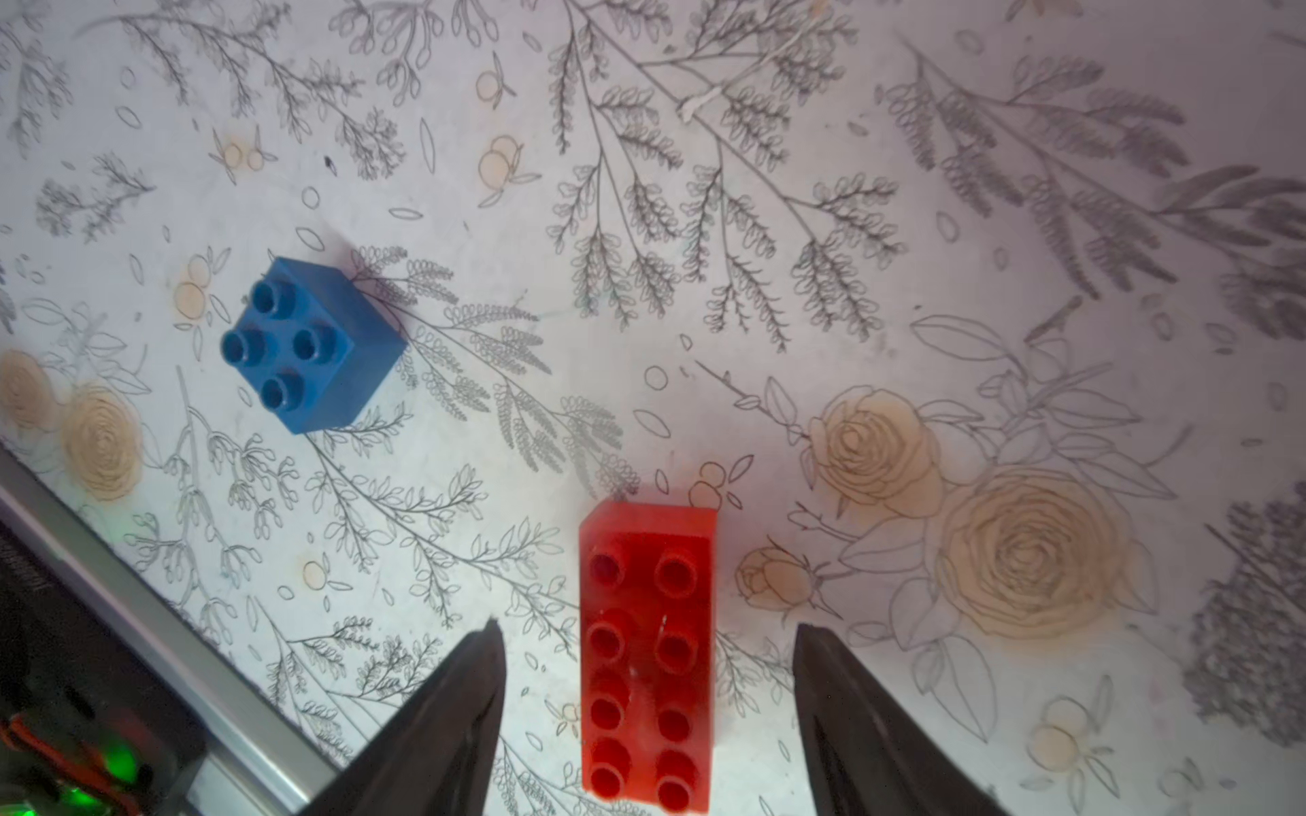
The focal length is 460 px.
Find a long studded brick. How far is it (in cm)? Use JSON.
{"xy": [647, 657], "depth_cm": 10.5}
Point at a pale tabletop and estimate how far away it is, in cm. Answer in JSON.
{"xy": [919, 178], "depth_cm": 10.4}
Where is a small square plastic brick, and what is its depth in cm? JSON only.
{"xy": [311, 345], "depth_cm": 11.8}
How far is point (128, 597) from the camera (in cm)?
16.2
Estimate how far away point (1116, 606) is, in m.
0.102
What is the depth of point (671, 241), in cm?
11.6
